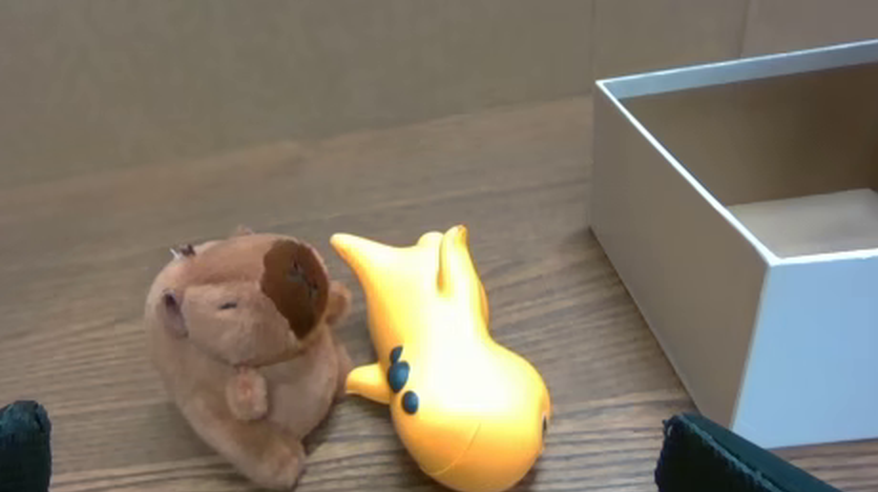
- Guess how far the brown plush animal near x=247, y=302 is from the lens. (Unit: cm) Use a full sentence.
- The brown plush animal is at a depth of 24.6 centimeters.
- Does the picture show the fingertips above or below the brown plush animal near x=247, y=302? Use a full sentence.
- In the picture, the fingertips are below the brown plush animal near x=247, y=302.
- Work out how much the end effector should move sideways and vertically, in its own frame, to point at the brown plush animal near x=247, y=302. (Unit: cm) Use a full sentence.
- In the gripper's own frame, pointing the fingers straight at the brown plush animal near x=247, y=302 calls for a shift of 4.5 centimeters left and 6.7 centimeters down.
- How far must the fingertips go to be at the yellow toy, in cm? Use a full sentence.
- Distance from the claw tips to the yellow toy is estimated at 15.1 centimeters.
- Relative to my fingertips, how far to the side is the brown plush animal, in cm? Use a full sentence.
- To be in line with the brown plush animal, the fingertips should slide 4.5 centimeters left.
